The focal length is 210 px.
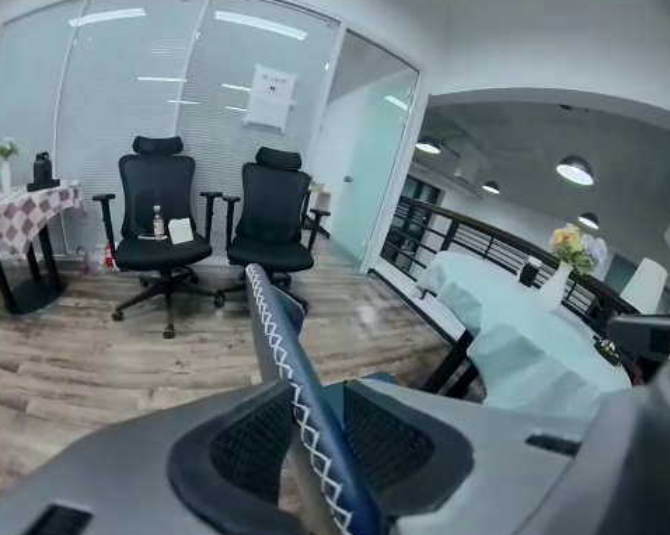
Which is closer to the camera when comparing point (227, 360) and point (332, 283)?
point (227, 360)

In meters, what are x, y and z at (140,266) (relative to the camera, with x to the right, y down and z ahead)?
(-0.918, -0.016, 0.776)

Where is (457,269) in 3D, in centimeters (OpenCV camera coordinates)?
(45.6, 0.4, 73.6)

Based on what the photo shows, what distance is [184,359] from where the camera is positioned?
0.864 metres

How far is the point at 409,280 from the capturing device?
232.9 centimetres

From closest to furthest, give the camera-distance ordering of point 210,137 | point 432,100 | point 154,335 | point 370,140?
point 154,335 < point 210,137 < point 432,100 < point 370,140

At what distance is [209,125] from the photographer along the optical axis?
1.262 m

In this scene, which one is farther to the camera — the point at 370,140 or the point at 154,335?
the point at 370,140

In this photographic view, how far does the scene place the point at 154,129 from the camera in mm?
1083

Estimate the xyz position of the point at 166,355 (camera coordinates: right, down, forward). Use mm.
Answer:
(-861, 444, 839)

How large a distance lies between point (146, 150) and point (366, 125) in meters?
2.492

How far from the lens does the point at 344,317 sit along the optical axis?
5.276 ft

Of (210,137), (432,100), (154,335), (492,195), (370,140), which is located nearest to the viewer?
(154,335)

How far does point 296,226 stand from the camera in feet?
5.170

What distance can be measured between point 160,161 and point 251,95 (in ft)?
2.724

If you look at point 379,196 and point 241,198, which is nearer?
point 241,198

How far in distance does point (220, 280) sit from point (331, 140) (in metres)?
3.175

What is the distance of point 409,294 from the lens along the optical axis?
2133 mm

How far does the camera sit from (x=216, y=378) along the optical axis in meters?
0.839

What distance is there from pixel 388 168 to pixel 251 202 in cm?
154.6

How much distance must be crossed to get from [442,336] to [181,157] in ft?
8.109

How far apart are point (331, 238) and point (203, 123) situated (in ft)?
7.585

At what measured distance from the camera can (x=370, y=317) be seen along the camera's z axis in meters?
1.710
